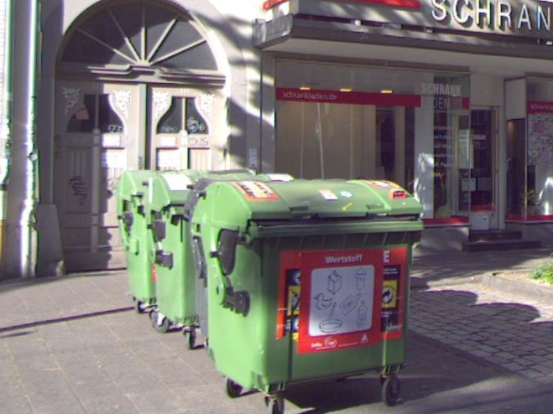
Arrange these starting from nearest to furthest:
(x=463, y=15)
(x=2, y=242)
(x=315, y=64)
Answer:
(x=2, y=242) → (x=463, y=15) → (x=315, y=64)

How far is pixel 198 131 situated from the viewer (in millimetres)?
12702

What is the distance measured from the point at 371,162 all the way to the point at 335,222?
1123 centimetres

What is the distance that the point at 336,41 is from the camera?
1211 cm

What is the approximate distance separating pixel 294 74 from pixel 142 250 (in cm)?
612

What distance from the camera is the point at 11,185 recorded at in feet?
38.1

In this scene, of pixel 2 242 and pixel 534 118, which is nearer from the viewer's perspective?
pixel 2 242

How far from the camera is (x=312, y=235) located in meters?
5.14

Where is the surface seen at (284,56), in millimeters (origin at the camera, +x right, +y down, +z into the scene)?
(139, -2243, 12853)

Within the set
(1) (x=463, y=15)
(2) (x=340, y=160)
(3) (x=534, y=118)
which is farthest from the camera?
(2) (x=340, y=160)

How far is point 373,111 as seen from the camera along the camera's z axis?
1650cm

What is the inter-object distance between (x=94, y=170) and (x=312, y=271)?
762cm

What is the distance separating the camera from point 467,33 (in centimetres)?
1219

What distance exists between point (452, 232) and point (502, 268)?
10.5 feet

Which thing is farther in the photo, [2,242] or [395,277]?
[2,242]

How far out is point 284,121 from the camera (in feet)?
50.8

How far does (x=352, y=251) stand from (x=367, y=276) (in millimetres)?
206

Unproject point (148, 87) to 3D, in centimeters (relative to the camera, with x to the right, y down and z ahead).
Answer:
(-180, -168, 1242)

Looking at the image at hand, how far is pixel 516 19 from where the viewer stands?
1268 centimetres

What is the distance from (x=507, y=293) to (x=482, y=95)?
20.3ft

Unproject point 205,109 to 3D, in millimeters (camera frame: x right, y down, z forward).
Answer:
(-1035, -1414, 12723)

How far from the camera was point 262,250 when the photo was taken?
5.04 meters

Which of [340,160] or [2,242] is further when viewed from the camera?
[340,160]
